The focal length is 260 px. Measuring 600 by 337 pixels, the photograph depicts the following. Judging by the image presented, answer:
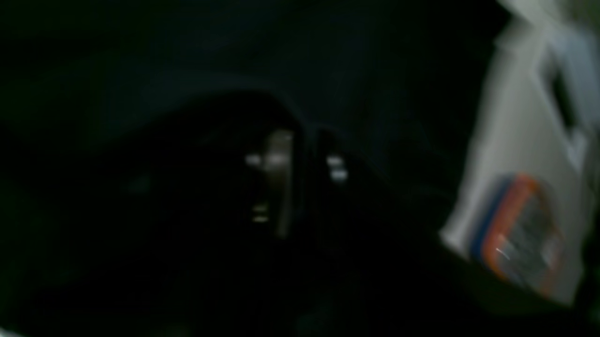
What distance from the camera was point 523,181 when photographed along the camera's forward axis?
271 mm

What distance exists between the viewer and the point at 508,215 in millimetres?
261

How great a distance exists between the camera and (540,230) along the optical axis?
0.297 m

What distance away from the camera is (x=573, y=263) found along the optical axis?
355 mm

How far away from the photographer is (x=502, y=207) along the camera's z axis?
0.256 m

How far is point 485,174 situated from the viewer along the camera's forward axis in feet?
0.756

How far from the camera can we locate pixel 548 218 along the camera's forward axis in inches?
11.96

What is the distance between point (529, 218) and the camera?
282 millimetres

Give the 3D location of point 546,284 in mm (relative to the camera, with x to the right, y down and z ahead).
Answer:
(309, 145, 317)

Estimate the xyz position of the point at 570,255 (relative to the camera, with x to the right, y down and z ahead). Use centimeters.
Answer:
(37.1, 11.9, 34.7)

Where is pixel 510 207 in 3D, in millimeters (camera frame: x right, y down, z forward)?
(216, 39, 262)

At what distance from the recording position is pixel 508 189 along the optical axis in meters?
0.259
